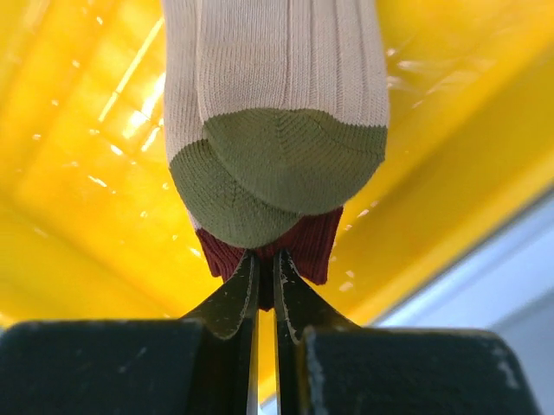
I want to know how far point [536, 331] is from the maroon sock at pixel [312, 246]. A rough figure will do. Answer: The estimated distance from the maroon sock at pixel [312, 246] to point [536, 331] is 9 inches.
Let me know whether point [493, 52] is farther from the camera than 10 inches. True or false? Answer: false
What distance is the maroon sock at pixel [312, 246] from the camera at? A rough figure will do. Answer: Looking through the camera, the maroon sock at pixel [312, 246] is about 6 inches away.
